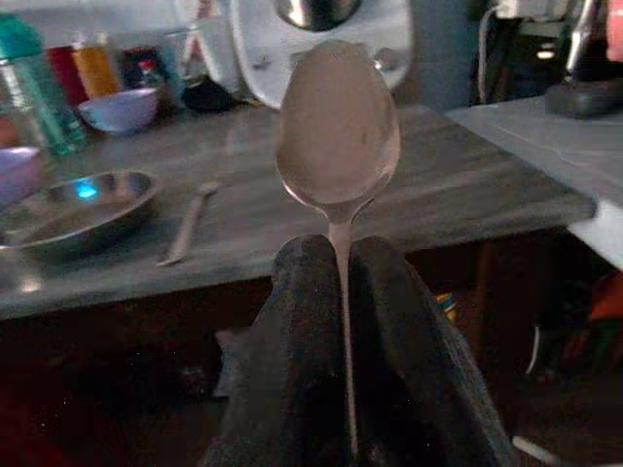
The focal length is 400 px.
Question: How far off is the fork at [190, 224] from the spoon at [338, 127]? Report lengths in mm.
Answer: 286

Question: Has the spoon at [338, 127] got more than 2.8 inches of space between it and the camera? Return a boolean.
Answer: True

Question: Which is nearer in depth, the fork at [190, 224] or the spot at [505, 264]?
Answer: spot at [505, 264]

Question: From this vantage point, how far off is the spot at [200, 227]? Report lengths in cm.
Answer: 36.8

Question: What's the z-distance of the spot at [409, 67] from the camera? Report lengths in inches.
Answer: 24.0

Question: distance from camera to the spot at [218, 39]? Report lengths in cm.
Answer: 77.7

